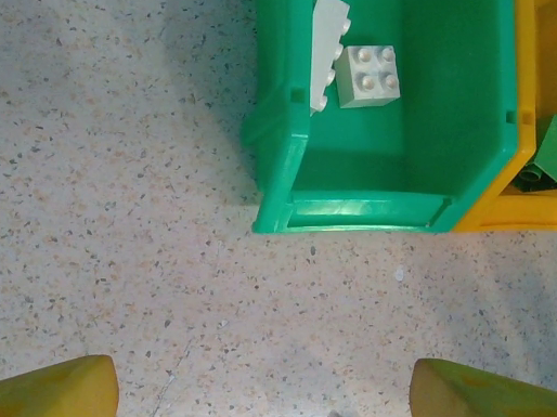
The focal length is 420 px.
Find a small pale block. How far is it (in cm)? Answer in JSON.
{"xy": [366, 68], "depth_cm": 24.8}
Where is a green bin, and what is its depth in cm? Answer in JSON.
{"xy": [406, 164], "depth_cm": 27.4}
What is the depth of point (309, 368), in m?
0.255
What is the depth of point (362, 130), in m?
0.268
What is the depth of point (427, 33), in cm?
25.8
